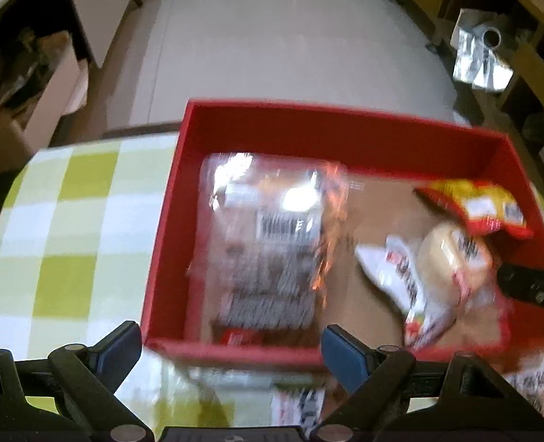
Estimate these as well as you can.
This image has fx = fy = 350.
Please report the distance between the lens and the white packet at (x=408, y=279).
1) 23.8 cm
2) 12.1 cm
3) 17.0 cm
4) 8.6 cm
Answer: 1
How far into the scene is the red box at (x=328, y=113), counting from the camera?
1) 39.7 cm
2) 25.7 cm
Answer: 2
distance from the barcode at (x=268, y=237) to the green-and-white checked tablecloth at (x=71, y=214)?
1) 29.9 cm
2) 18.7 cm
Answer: 2
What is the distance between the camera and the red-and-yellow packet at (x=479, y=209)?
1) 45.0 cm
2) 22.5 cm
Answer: 2
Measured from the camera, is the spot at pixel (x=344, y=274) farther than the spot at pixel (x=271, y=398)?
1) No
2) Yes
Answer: 2
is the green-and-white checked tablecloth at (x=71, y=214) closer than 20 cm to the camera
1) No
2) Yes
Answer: 1
